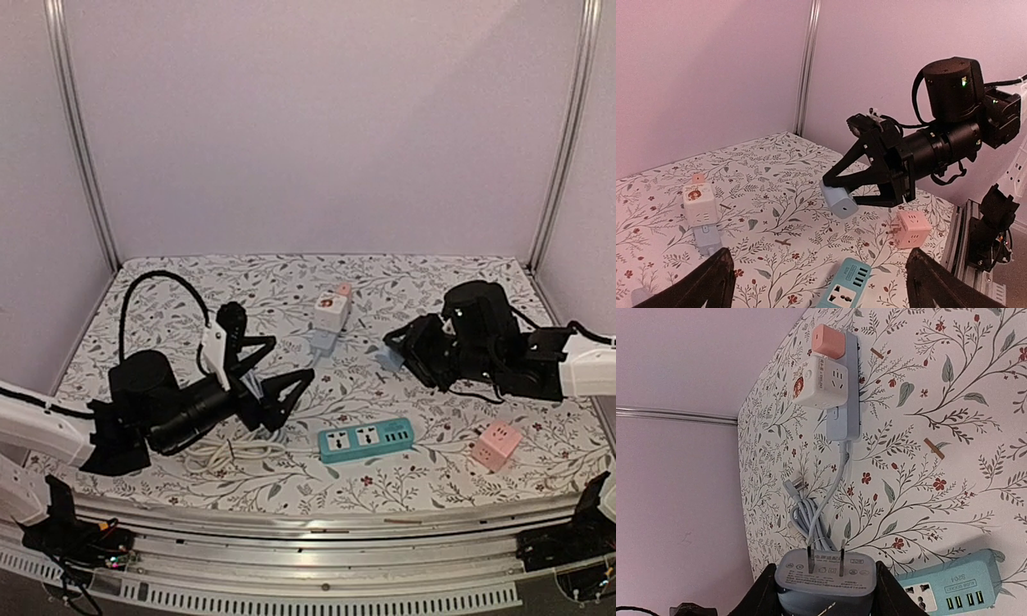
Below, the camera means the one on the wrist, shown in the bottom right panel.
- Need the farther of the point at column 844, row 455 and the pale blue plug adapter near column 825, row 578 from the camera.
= point at column 844, row 455
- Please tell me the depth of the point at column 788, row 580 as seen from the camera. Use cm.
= 7.5
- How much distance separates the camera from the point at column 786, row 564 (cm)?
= 8.2
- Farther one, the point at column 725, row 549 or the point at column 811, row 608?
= point at column 725, row 549
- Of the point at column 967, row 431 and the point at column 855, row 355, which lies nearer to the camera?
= point at column 967, row 431
